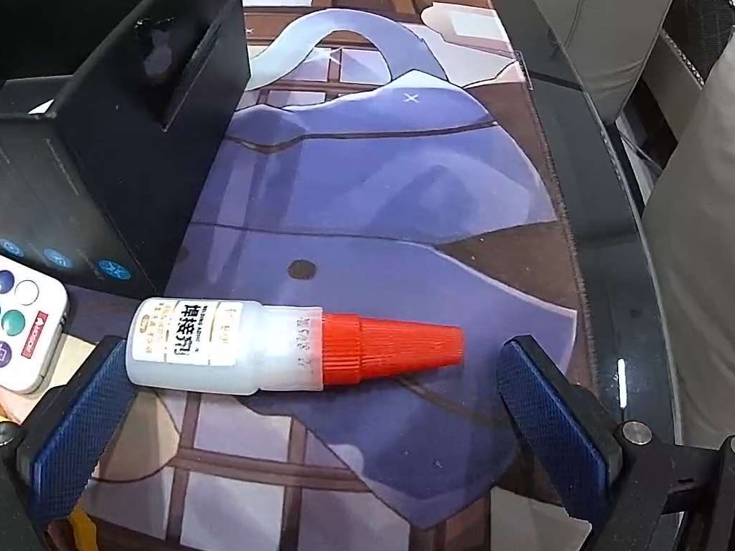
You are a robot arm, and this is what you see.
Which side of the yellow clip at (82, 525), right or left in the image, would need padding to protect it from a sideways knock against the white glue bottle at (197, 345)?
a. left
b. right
b
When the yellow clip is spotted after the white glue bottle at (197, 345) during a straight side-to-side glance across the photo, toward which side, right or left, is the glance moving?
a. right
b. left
b
